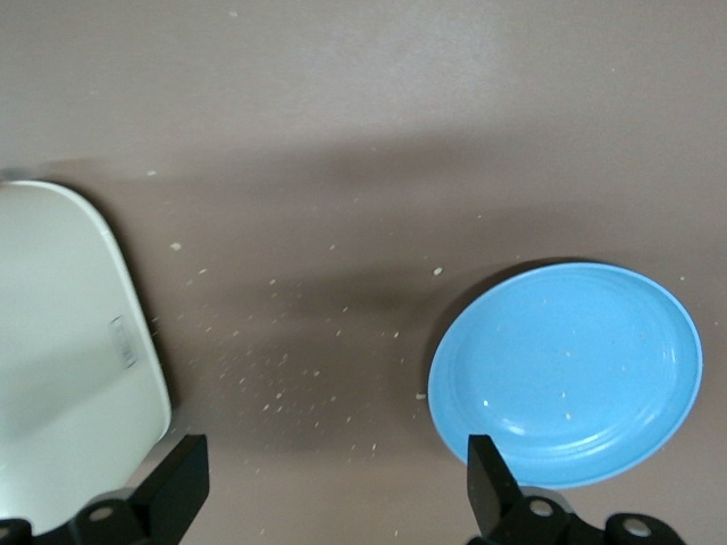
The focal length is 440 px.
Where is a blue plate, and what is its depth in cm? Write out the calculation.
Pixel: (571, 363)
Edges: (430, 409), (699, 342)
Apparent size = sqrt((699 - 430)^2 + (409 - 342)^2) = 277 px
Real size: about 19.8 cm
Depth = focal length * real size / apparent size = 440 * 19.8 / 277 = 31.5 cm
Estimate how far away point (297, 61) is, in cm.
28.1
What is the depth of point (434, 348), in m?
0.350
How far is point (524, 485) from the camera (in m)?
0.370
